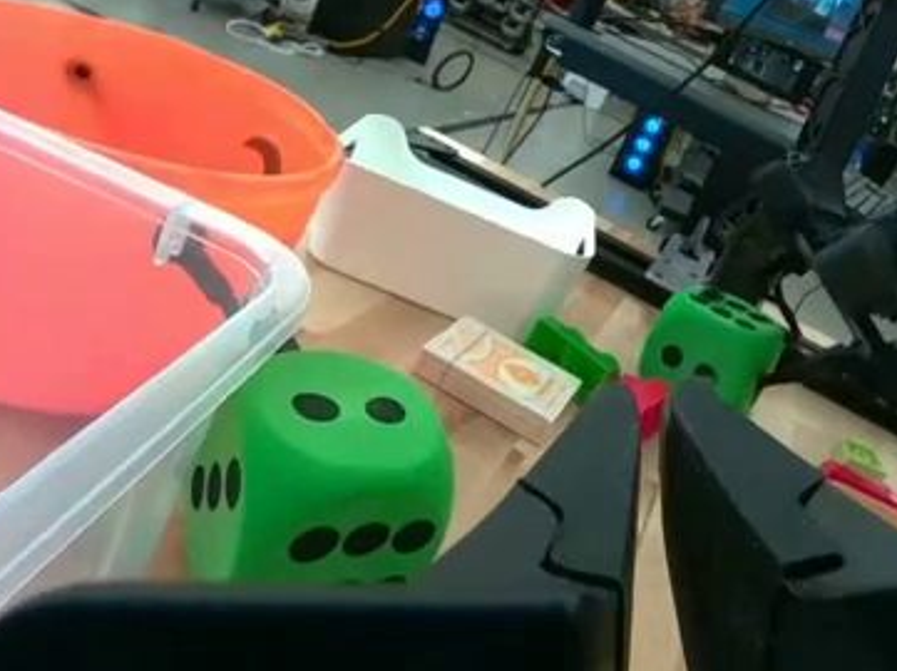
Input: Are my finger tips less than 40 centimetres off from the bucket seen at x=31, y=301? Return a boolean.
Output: true
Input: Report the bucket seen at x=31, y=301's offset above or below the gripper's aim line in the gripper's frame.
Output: 5.0 centimetres down
